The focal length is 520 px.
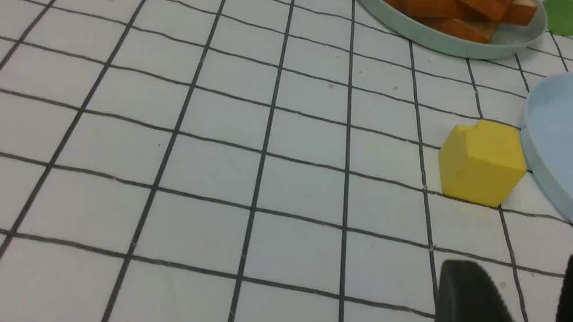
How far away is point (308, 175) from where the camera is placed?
28.5cm

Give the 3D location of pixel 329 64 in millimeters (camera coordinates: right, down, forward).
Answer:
(29, -66, 359)

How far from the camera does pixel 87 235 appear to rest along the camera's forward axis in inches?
9.14

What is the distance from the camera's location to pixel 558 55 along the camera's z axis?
0.450 metres

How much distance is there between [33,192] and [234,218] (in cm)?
8.9

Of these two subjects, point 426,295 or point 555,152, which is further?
point 555,152

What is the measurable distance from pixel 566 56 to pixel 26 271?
443mm

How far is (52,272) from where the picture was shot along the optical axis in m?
0.217

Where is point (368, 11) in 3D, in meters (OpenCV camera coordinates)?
(0.066, -0.120, 0.420)

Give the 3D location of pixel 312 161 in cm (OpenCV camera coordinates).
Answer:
(1.4, 0.0, 29.3)

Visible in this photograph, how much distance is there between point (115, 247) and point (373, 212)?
12.8cm

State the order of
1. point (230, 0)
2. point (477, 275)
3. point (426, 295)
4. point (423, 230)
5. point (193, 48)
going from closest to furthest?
point (477, 275) < point (426, 295) < point (423, 230) < point (193, 48) < point (230, 0)

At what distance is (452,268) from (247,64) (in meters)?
0.254

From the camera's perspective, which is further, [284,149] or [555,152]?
[555,152]

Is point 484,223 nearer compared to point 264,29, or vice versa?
point 484,223

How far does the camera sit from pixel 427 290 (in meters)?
0.251

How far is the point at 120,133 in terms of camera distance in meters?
0.276

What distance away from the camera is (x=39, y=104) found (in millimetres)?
277

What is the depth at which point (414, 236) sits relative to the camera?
10.70 inches

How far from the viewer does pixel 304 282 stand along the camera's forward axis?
0.239 metres

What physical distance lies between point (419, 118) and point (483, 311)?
260 millimetres

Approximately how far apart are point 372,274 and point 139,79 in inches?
6.69

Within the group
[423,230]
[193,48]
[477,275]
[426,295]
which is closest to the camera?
[477,275]
